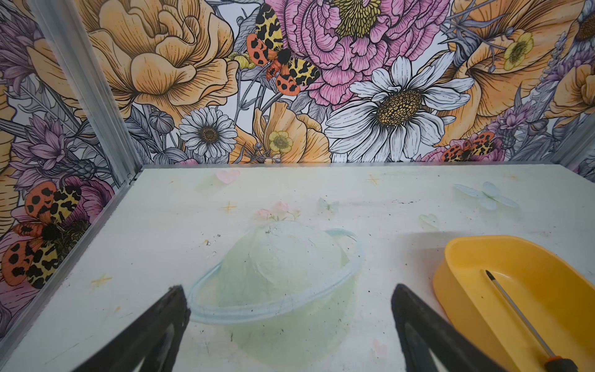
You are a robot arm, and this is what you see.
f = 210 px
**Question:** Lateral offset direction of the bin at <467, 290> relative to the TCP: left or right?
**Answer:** Right.

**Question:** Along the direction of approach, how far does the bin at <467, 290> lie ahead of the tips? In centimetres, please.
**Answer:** ~9.2 centimetres.

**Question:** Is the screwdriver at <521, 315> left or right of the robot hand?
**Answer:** Right.

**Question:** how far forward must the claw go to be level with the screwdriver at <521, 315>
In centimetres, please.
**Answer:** ~10.9 centimetres.

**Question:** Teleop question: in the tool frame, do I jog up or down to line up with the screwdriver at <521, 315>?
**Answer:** Down.

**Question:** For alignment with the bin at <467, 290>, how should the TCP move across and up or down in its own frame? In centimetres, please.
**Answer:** Right: 19.3 centimetres / down: 11.8 centimetres.

